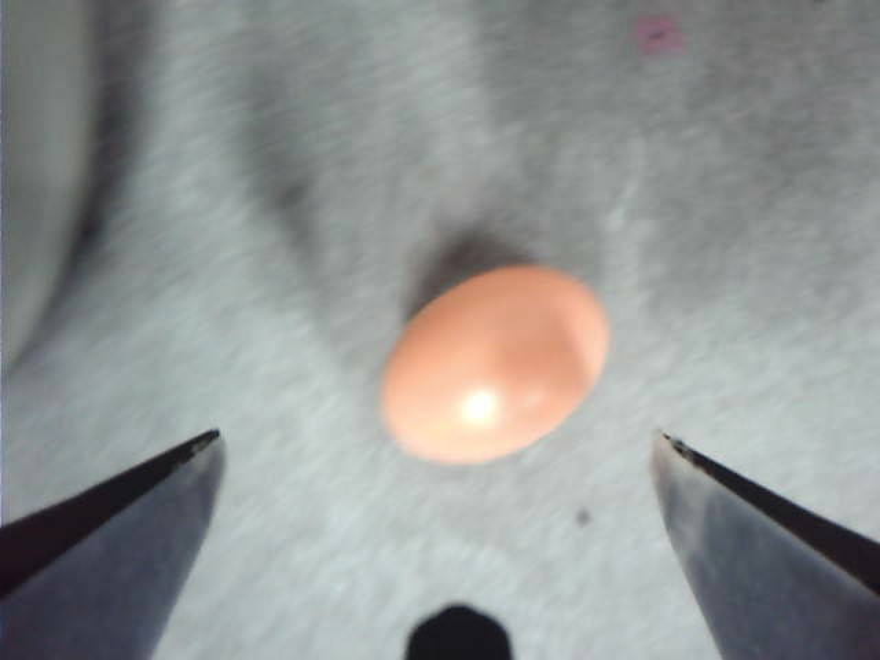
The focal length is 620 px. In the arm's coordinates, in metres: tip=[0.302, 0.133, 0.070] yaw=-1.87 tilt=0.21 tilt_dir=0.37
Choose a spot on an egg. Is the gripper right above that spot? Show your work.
Egg: pixel (499, 358)
Going straight down, the gripper lands at: (466, 438)
Error right in the image ~ 0.006 m
Error up in the image ~ 0.020 m
Image right, in the arm's axes = (cos(yaw), sin(yaw)) = (cos(-1.87), sin(-1.87)) = (-0.295, -0.956)
Image up, in the arm's axes = (-sin(yaw), cos(yaw)) = (0.956, -0.295)
Move = error right * image right + error up * image up = 0.006 * (-0.295, -0.956) + 0.020 * (0.956, -0.295) = (0.017, -0.012) m
New position = tip + move = (0.302, 0.133) + (0.017, -0.012) = (0.319, 0.121) m
Length of the move = sqrt(0.017**2 + (-0.012)**2) = 0.021 m
Lined up (within 0.02 m)? 0.021 >= 0.02, so no
